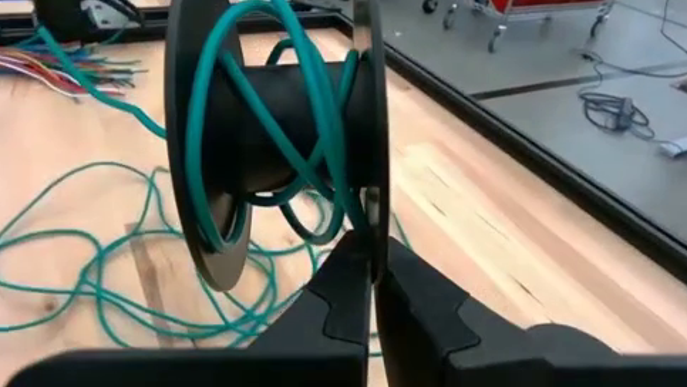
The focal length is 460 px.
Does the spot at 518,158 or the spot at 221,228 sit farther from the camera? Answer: the spot at 518,158
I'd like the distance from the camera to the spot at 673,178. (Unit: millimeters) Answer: about 1990mm
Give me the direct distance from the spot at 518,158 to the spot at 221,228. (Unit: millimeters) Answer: about 405mm
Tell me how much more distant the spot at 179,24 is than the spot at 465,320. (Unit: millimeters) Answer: about 30mm
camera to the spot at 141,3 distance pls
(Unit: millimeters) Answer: about 641mm
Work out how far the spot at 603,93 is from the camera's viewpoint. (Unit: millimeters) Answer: about 2626mm
